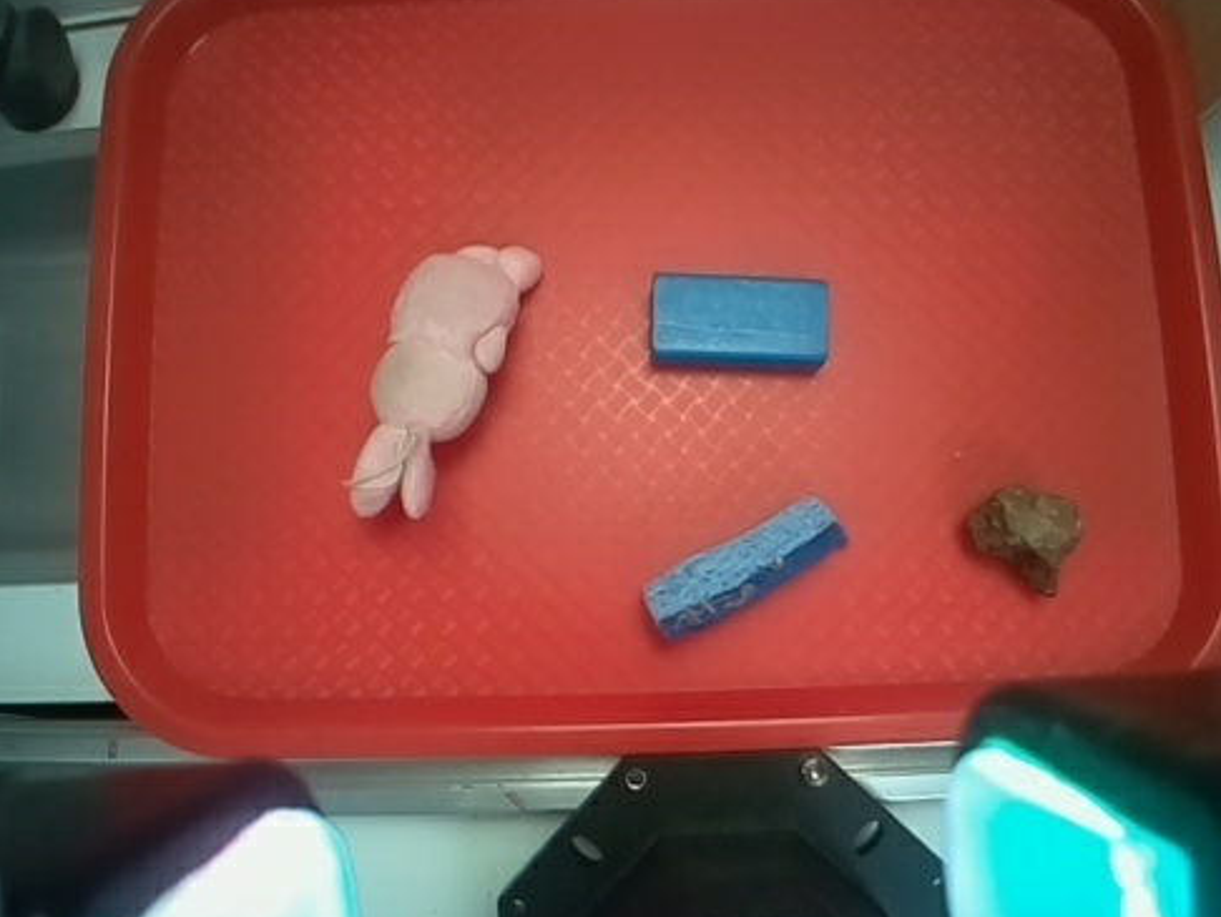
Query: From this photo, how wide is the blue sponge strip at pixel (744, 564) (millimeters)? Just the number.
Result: 23
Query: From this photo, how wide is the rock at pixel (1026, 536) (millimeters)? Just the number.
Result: 34
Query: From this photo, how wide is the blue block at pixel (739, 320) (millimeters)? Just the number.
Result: 33
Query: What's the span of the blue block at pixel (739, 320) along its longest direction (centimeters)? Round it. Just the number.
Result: 6
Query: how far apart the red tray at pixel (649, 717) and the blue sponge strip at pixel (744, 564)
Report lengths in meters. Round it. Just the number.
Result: 0.06
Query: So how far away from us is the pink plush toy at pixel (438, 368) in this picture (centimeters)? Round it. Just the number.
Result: 28
